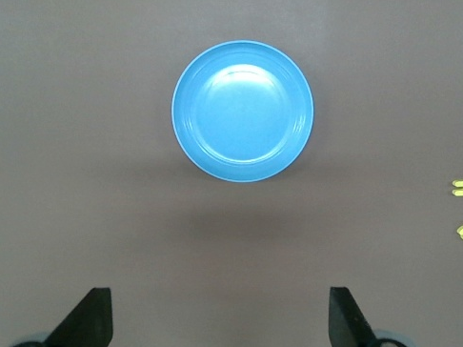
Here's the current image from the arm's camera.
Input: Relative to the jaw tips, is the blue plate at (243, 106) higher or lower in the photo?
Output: higher
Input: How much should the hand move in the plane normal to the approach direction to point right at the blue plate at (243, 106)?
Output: right 0.7 centimetres / up 10.0 centimetres
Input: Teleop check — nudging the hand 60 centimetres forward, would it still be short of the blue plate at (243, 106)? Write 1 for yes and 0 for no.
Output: 0
